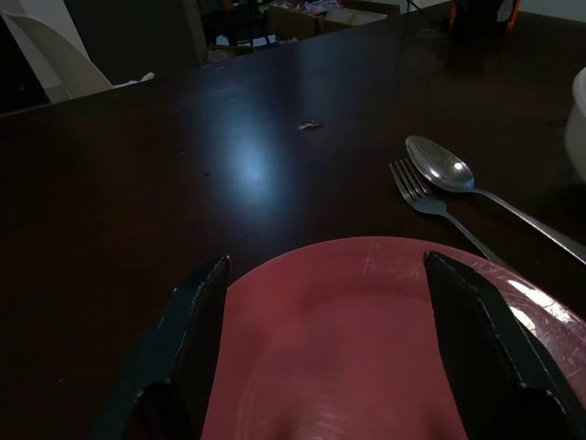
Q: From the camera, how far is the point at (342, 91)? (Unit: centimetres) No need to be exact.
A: 46 cm
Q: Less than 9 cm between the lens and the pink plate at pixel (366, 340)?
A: no
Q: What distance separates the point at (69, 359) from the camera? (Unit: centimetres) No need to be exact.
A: 21 cm
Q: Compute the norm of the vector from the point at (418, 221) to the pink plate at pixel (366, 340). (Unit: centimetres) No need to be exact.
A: 11 cm
